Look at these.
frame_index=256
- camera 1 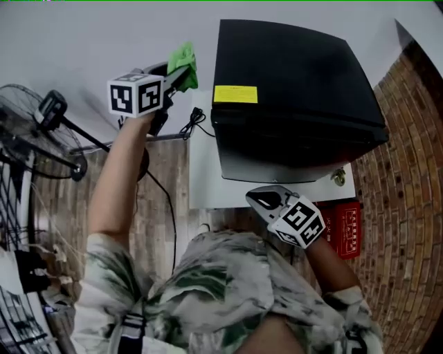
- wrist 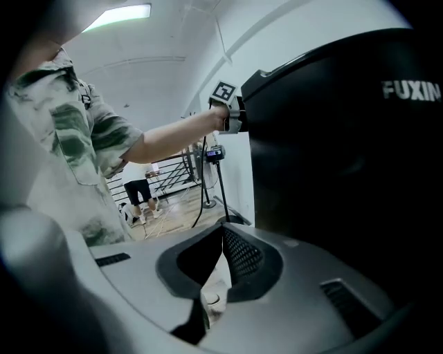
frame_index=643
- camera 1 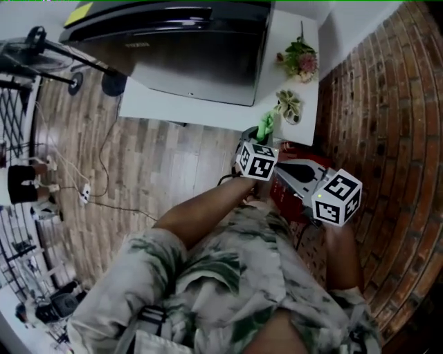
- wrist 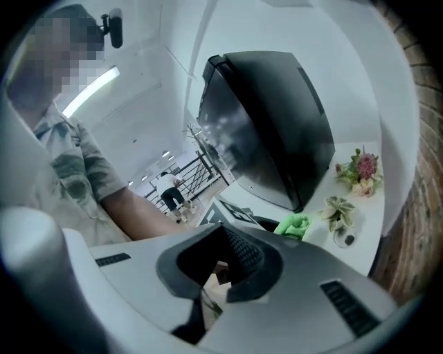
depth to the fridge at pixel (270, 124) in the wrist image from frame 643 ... 0.2 m.
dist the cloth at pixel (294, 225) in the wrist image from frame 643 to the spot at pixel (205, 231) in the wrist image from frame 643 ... 0.2 m.
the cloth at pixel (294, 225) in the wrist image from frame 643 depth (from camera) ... 0.2 m.
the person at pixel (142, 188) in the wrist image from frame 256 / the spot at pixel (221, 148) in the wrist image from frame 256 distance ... 1.8 m.
